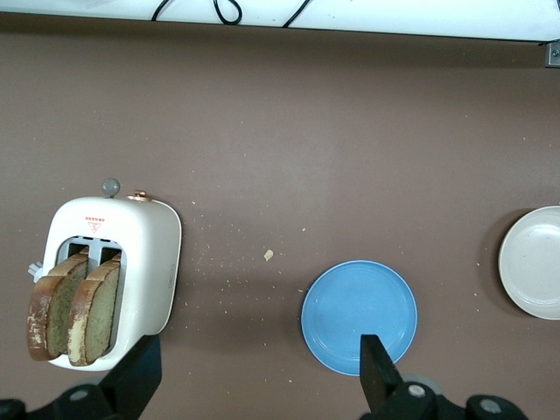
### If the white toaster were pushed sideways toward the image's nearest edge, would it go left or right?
Left

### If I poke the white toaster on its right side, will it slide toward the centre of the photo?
No

